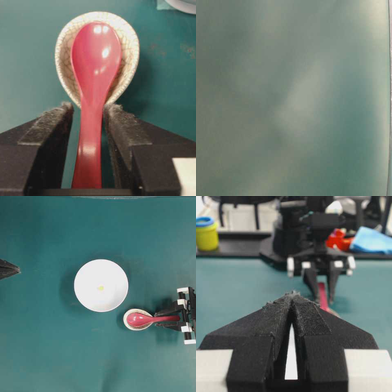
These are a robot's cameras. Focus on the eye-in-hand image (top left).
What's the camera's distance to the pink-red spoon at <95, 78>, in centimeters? Approximately 19.2 centimeters.
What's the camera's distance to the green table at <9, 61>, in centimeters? Approximately 22.5 centimeters.
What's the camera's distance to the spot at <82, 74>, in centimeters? Approximately 19.2 centimeters.
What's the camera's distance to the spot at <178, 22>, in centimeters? Approximately 25.0 centimeters.
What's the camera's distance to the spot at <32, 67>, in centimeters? Approximately 22.2 centimeters.
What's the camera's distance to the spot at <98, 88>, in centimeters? Approximately 18.7 centimeters.
